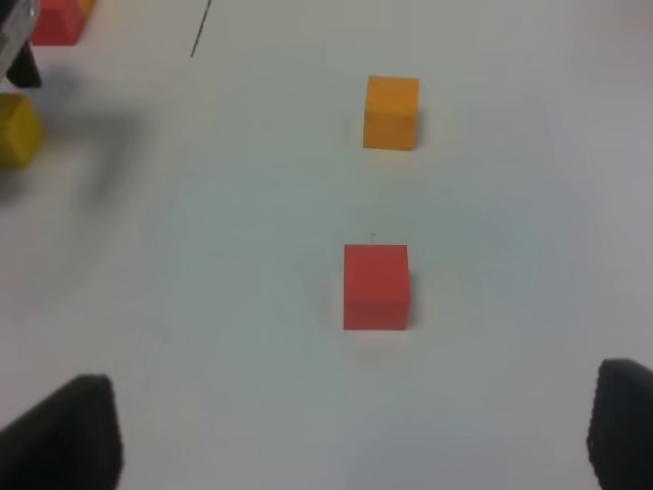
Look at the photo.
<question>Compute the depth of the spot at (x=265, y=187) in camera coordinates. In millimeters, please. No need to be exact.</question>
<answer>About 476 millimetres.</answer>
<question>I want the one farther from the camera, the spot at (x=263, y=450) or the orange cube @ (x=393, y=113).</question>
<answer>The orange cube @ (x=393, y=113).</answer>
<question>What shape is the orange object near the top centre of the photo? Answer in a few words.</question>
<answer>A cube-like block</answer>
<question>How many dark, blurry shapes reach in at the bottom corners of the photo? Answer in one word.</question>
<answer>Two</answer>
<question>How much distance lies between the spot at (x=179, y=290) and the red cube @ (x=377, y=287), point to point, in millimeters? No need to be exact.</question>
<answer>About 136 millimetres.</answer>
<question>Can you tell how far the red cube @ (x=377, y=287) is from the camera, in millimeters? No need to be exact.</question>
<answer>About 371 millimetres.</answer>
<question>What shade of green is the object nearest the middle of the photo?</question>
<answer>The object nearest the middle is red, not green.</answer>
